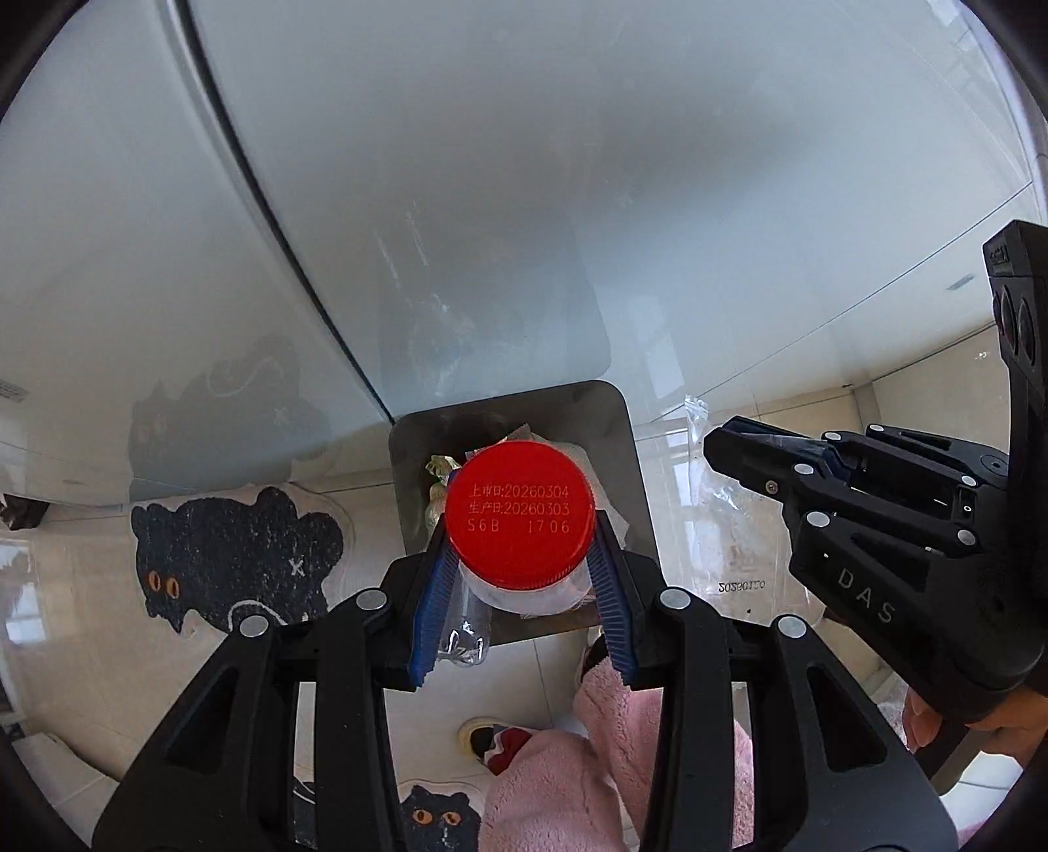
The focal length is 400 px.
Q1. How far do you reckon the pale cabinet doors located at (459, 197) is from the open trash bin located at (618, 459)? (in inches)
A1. roughly 10.8in

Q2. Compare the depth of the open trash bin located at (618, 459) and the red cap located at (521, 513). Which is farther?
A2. the open trash bin

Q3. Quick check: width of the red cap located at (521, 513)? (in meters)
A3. roughly 0.036m

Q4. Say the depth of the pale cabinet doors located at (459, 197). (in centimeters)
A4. roughly 10.4cm

